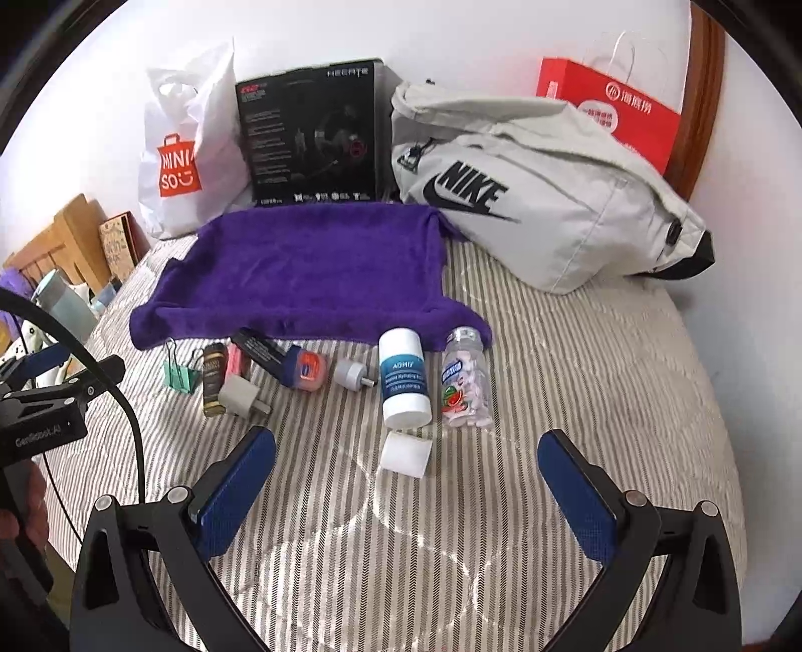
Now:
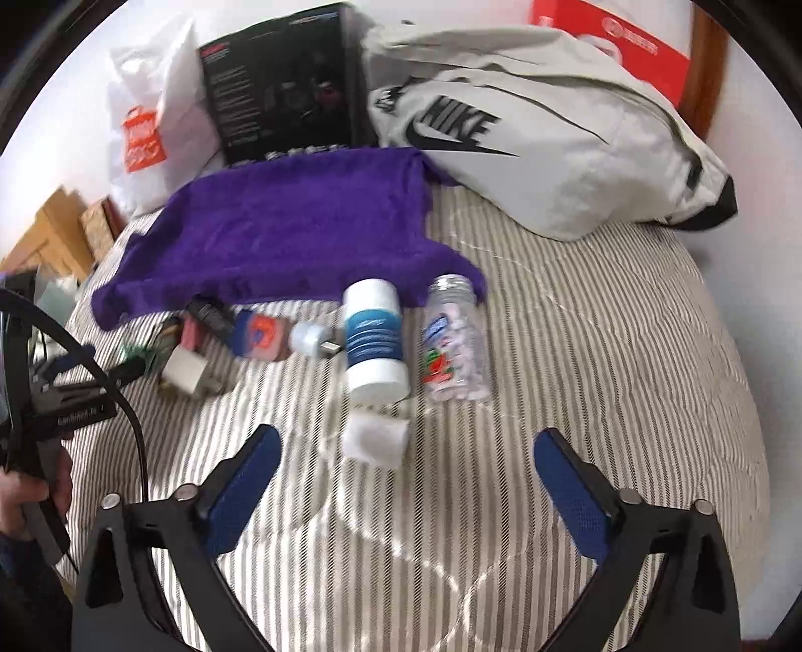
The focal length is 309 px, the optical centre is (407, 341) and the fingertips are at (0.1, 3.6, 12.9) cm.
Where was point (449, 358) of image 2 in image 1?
[463, 393]
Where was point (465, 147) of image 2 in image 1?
[477, 211]
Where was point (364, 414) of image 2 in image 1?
[395, 436]
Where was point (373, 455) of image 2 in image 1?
[402, 468]
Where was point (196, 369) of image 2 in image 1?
[250, 395]
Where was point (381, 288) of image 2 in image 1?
[409, 336]
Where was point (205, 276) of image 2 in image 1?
[246, 310]
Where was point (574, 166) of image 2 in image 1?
[568, 233]
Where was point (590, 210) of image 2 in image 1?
[581, 269]
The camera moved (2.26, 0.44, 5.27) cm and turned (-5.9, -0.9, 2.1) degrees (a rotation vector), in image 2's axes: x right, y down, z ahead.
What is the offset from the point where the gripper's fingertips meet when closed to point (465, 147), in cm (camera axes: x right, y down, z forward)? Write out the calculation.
Same point in image 1: (477, 211)
Lens distortion: too large to triangulate
Depth by eye ≈ 25.6 cm
Right of the camera ≈ 5.7 cm
Down from the camera ≈ -19.1 cm
Offset = (right, down, depth) - fingertips = (5.7, -19.1, 25.6) - (0.1, 3.6, 12.9) = (5.6, -22.7, 12.7) cm
Between the fingers? no
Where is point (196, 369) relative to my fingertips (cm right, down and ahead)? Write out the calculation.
Same point in image 1: (250, 395)
Lens distortion: too large to triangulate
Depth by eye ≈ 17.5 cm
Right of the camera ≈ -14.4 cm
Down from the camera ≈ 1.9 cm
Offset = (right, down, depth) - fingertips = (-14.4, 1.9, 17.5) - (0.1, 3.6, 12.9) = (-14.5, -1.7, 4.6) cm
Between the fingers? no
